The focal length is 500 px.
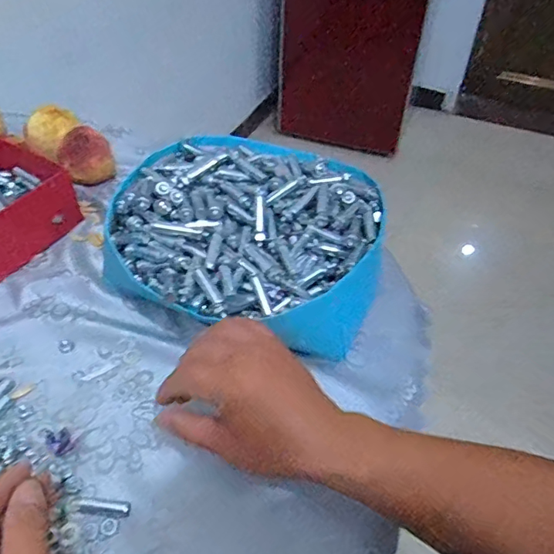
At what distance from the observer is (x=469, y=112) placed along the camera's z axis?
217.5 cm

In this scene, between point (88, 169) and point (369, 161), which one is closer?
point (88, 169)

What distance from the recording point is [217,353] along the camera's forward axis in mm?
352

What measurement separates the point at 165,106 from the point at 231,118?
11.21 inches

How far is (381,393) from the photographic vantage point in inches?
19.14

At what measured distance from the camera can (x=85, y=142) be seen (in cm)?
66.2

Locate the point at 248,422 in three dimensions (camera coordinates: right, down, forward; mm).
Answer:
(-19, 95, 330)

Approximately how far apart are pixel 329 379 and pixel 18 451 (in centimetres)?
28.0

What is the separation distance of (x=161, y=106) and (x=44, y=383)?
6.166ft

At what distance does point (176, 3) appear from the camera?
6.455 feet

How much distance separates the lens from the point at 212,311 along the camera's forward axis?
0.45m

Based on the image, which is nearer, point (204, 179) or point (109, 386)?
point (109, 386)

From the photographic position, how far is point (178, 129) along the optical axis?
219.6 cm

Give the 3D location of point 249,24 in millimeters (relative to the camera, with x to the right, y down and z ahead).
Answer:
(-108, -993, 1982)

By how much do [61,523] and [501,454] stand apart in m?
0.33

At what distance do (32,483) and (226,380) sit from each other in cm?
13.9

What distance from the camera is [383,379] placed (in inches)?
19.62

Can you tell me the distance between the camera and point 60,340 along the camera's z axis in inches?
20.02

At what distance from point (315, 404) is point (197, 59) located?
200.8 centimetres

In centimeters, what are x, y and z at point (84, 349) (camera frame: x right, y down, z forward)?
(-19.3, 7.2, 50.6)

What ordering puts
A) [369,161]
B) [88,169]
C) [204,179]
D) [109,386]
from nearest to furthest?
[109,386], [204,179], [88,169], [369,161]

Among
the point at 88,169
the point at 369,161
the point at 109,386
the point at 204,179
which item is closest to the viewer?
the point at 109,386

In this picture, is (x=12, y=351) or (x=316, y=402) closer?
(x=316, y=402)
